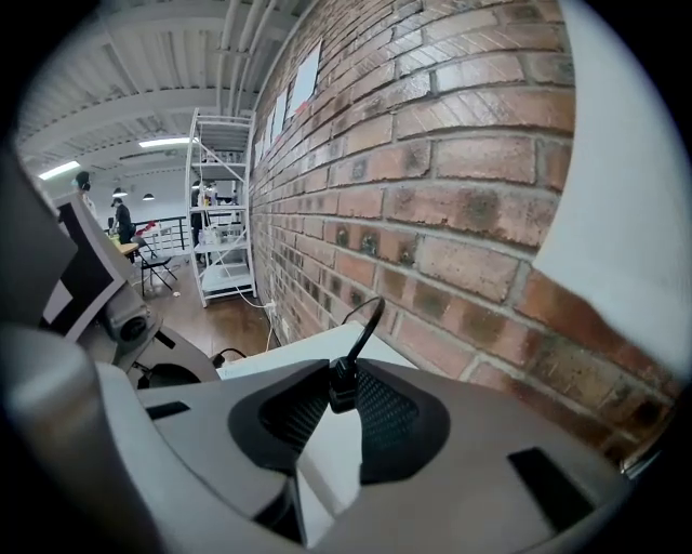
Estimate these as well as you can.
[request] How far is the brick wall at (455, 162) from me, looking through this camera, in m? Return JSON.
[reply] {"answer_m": 0.138}
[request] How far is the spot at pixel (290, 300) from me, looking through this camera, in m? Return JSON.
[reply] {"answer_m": 0.667}
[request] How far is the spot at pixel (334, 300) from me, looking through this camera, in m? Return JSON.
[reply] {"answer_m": 0.377}
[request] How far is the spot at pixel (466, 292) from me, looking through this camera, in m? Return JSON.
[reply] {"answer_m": 0.156}
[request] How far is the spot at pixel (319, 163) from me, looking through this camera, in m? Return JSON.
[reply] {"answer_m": 0.350}
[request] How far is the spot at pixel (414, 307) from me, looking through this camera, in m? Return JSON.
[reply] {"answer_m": 0.214}
